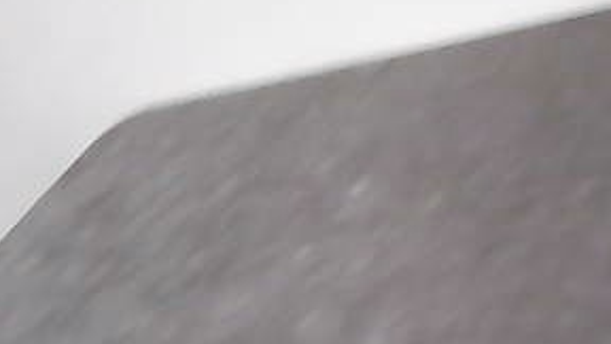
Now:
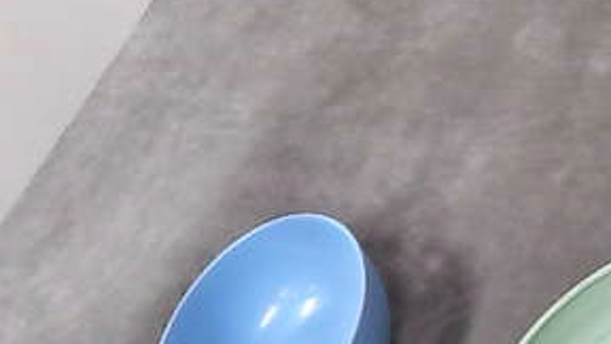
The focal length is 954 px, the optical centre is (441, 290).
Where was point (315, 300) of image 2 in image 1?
out of view
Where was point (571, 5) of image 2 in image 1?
[348, 298]
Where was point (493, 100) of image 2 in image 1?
out of view
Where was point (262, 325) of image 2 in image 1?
out of view
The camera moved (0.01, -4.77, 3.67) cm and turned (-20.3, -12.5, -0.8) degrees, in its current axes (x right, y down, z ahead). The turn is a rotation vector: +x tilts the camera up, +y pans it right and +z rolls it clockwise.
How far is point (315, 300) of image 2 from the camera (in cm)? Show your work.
Same point in image 1: out of view, so can't triangulate
Estimated depth ≈ 52.2 cm
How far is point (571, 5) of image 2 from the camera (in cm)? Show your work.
Same point in image 1: (348, 298)
Lens distortion: small
With the camera's turn undone = (348, 298) rotated by (20.3, 12.5, 0.8) degrees = (562, -56)
Shift in y = -56 - 5 = -61 px
Pixels from centre = -56 - 290 = -346 px
Depth = (focal length · move down - pixels from centre · move ahead) / shift = (954 · (-4.77) - (-346) · 3.67) / (-61) = (-4550.58 - (-1269.82)) / (-61) = -3280.76 / (-61) = 53.8 cm
